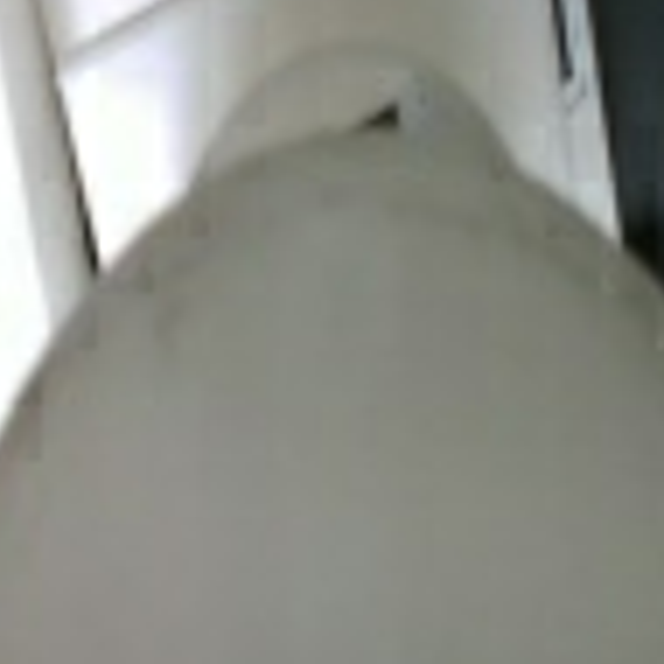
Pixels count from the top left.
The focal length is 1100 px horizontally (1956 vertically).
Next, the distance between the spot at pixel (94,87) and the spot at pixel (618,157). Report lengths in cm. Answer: The distance of the spot at pixel (94,87) from the spot at pixel (618,157) is about 10.5 cm.
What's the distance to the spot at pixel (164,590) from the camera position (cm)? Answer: The depth of the spot at pixel (164,590) is 6.5 cm.
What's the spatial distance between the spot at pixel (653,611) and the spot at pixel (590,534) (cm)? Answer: The segment joining the spot at pixel (653,611) and the spot at pixel (590,534) has a length of 0.4 cm.
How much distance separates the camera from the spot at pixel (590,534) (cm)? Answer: The spot at pixel (590,534) appears at a camera distance of 6.6 cm.
